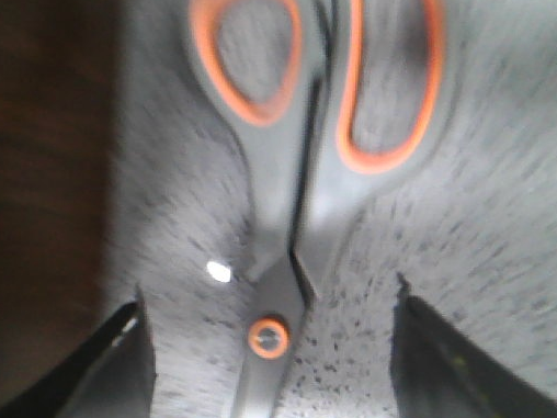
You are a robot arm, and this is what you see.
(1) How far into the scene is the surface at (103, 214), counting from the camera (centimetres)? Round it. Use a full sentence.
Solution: The distance from the camera to the surface at (103, 214) is 17 cm.
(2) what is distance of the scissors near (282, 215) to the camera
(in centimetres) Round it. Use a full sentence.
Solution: The scissors near (282, 215) lies at roughly 16 cm from the camera.
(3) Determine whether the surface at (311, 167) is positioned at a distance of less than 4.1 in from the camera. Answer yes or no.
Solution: no
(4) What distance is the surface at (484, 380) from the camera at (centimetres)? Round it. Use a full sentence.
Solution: The camera sees the surface at (484, 380) at a depth of 8 cm.
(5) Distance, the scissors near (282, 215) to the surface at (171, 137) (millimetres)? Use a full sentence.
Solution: The distance separating the scissors near (282, 215) and the surface at (171, 137) is roughly 41 mm.
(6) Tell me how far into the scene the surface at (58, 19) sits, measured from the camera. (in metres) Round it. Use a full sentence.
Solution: Relative to the camera, the surface at (58, 19) sits at a depth of 0.13 m.
